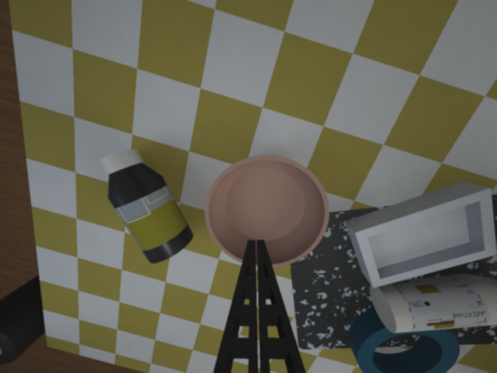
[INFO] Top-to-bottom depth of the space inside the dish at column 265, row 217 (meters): 0.024 m
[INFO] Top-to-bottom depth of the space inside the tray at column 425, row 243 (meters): 0.013 m
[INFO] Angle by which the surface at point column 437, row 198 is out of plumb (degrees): 0°
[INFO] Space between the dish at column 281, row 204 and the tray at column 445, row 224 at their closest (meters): 0.032 m
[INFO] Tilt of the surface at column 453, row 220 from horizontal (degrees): 0°
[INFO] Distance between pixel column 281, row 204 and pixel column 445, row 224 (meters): 0.159 m
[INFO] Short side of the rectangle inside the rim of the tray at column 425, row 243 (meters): 0.054 m
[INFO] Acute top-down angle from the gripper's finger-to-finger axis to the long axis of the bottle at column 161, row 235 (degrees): 71°
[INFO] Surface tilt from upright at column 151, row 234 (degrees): 73°
